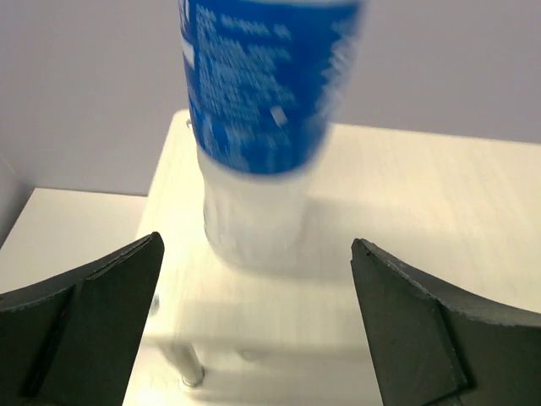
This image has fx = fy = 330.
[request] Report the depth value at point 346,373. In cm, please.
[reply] 44.5 cm.
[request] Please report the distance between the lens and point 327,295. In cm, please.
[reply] 21.2 cm.
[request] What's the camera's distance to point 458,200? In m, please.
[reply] 0.268 m.
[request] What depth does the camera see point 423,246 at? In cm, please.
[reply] 23.9 cm.
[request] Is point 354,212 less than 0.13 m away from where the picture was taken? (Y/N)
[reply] N.
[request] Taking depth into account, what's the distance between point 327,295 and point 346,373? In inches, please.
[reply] 11.7 in.
